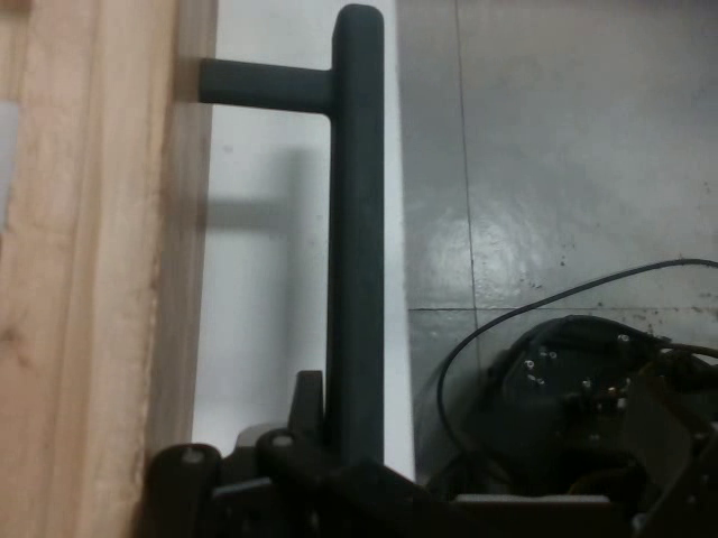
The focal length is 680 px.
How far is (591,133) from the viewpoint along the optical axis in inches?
36.72

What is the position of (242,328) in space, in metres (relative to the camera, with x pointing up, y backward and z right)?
(-0.022, -0.249, -0.043)

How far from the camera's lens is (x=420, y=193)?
875 mm

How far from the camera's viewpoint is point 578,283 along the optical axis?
87.9cm

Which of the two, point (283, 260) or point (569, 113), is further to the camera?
point (569, 113)

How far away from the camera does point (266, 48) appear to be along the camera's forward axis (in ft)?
0.906

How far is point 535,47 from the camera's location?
948 mm

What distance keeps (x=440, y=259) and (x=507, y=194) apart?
130mm

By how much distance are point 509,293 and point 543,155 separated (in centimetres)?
19.8

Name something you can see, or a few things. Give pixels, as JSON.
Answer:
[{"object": "handle", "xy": [356, 223]}]

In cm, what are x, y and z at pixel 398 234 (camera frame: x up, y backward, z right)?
(1.3, -26.6, 1.5)

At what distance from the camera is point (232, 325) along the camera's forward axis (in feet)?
0.815

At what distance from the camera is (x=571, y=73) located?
0.949 m

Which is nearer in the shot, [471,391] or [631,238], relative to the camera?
[471,391]

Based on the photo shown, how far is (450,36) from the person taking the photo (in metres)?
0.931

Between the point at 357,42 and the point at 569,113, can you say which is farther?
the point at 569,113

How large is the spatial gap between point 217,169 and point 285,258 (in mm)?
43

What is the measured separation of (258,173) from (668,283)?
30.71 inches
